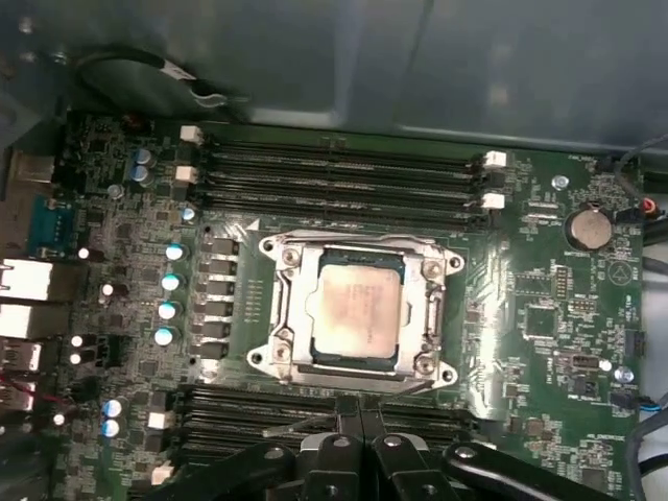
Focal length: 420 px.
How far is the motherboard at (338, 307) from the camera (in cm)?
19.9
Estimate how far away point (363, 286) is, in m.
0.199
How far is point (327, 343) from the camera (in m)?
0.198
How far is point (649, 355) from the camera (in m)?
0.217
